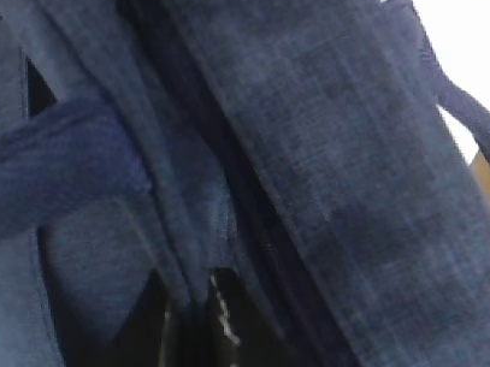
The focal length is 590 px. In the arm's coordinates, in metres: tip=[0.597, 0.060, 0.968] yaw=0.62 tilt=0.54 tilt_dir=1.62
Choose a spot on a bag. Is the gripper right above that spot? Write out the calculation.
Bag: pixel (116, 78)
Going straight down, the gripper lands at: (74, 251)
Offset right in the image ≈ -0.020 m (measured in the arm's xy plane; from this camera angle, the point appears right of the landing spot)
Offset up in the image ≈ 0.046 m
Image right, in the arm's axes = (cos(yaw), sin(yaw)) = (cos(0.62), sin(0.62)) = (0.814, 0.581)
Image up, in the arm's axes = (-sin(yaw), cos(yaw)) = (-0.581, 0.814)
Move = offset right × image right + offset up × image up = -0.020 × (0.814, 0.581) + 0.046 × (-0.581, 0.814) = (-0.043, 0.026) m
Target = tip + move = (0.597, 0.060) + (-0.043, 0.026) = (0.554, 0.086) m
Distance to move = √((-0.043)² + 0.026²) = 0.050 m
Lined up (within 0.02 m)? 0.050 ≥ 0.02, so no
